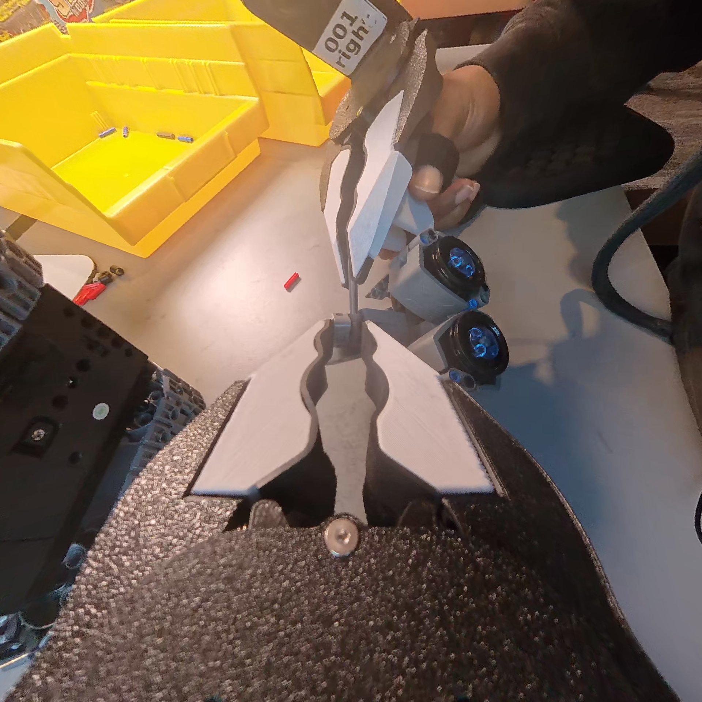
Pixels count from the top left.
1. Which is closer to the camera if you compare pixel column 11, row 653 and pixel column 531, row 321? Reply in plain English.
Looking at pixel column 11, row 653 and pixel column 531, row 321, the camera sits closer to pixel column 11, row 653.
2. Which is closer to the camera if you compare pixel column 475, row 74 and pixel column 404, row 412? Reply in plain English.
Looking at pixel column 475, row 74 and pixel column 404, row 412, the camera sits closer to pixel column 404, row 412.
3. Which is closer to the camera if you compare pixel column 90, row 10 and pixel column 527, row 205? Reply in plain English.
Looking at pixel column 90, row 10 and pixel column 527, row 205, the camera sits closer to pixel column 527, row 205.
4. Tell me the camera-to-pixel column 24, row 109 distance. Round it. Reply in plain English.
The distance between the lens and pixel column 24, row 109 is 34 cm.
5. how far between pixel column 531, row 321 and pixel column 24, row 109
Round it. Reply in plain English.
Between pixel column 531, row 321 and pixel column 24, row 109, the distance is 59 cm.
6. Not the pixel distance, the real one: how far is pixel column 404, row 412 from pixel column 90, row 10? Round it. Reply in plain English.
A straight line from pixel column 404, row 412 to pixel column 90, row 10 would be 69 cm long.
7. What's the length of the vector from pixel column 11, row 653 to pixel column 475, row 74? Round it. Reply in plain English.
Measured point to point, pixel column 11, row 653 and pixel column 475, row 74 are 37 cm apart.
